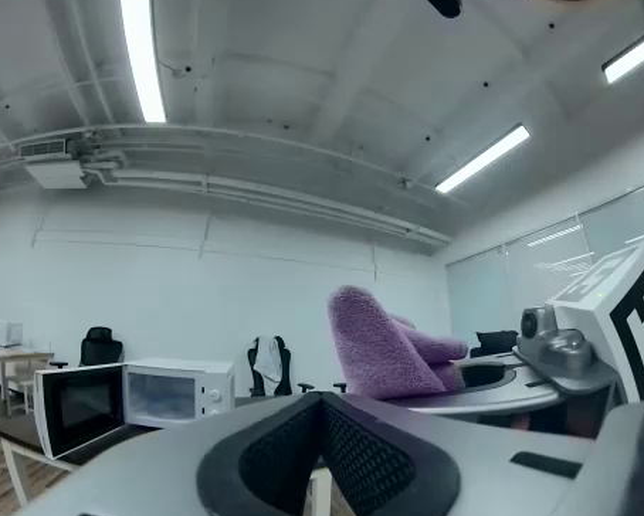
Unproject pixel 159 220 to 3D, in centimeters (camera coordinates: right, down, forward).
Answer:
(-212.6, -55.3, 243.5)

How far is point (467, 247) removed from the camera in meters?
3.254

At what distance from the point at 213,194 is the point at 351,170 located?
6.250 feet

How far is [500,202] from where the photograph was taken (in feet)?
9.124

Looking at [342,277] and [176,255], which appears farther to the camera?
[342,277]

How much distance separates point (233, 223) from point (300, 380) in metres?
2.245

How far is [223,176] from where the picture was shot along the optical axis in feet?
8.281

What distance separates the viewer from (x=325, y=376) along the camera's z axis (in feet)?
8.116

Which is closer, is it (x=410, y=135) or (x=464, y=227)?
(x=410, y=135)

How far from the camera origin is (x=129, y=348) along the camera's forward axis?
1.778m

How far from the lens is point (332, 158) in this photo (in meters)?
2.980

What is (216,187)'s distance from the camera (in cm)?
238.7

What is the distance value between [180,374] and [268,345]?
175.2 cm

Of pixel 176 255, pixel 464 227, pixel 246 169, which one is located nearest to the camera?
pixel 176 255

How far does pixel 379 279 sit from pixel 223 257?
7.605 ft

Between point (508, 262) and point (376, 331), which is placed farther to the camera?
point (508, 262)

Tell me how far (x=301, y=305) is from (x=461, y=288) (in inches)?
105.65

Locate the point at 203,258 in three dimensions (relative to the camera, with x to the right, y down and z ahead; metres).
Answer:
(-1.480, -0.019, 2.484)

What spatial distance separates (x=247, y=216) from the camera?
9.549 feet

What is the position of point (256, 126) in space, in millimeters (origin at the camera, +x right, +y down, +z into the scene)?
(-871, -1795, 2657)

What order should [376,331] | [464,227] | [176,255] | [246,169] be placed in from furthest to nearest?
[464,227] → [246,169] → [176,255] → [376,331]

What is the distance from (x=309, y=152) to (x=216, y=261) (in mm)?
1944

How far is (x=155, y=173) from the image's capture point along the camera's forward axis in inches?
79.05
